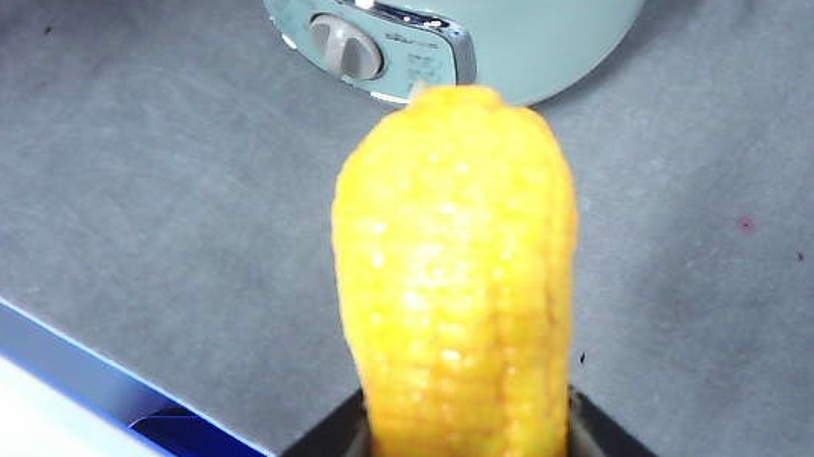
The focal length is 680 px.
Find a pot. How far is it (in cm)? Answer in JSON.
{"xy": [558, 32], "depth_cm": 35.0}
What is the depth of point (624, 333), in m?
0.402
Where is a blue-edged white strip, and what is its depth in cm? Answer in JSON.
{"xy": [113, 430], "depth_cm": 37.5}
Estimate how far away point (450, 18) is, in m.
0.319
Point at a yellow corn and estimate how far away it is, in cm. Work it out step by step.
Position in the image: (459, 305)
Opposite edges: (358, 366), (569, 360)
Size in the image = √((569 − 358)² + (366 − 360)²) = 211 px
Real size ≈ 3.3 cm
Distance = focal length × real size ÷ size in the image = 680 × 3.3 ÷ 211 = 10.6 cm
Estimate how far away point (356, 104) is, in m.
0.431
